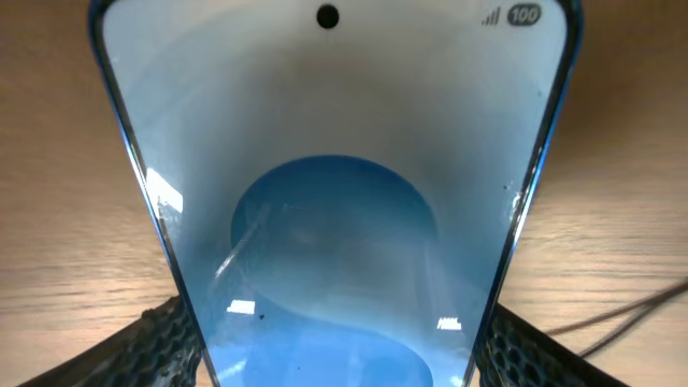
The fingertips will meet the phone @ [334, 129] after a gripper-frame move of 0.004 m to the left, 0.026 m up and 0.094 m forward.
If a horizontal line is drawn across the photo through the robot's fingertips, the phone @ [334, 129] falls above it.
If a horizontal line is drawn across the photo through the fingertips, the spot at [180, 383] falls below it.
